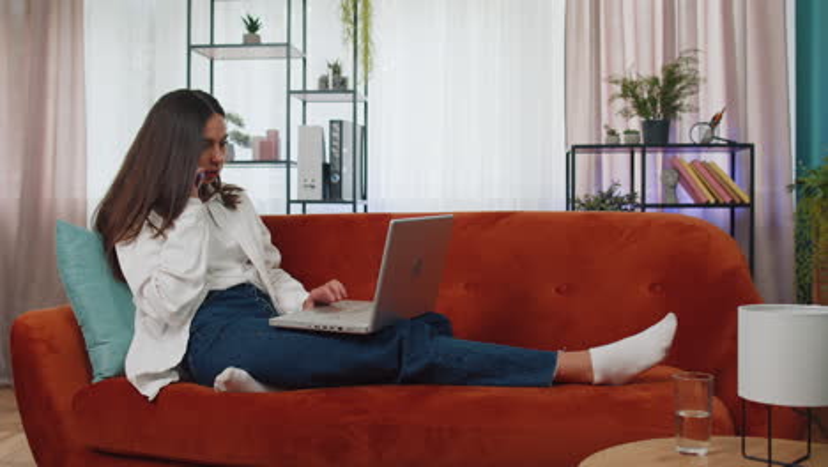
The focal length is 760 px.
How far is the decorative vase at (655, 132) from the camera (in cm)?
329.1
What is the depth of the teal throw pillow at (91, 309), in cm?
175.3
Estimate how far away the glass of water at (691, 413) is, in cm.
108.8
